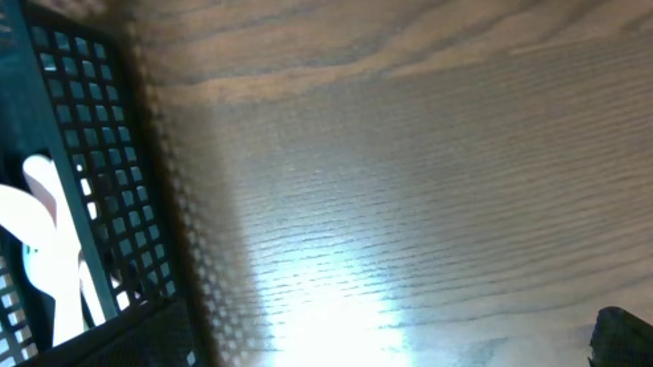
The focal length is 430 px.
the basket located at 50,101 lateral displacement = 14.9 centimetres left.
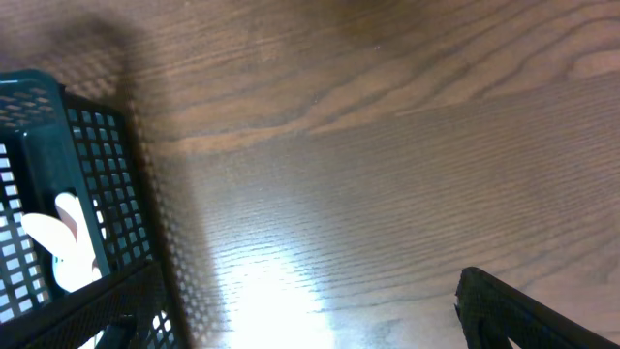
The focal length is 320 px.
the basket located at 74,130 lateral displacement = 16.1 centimetres left.
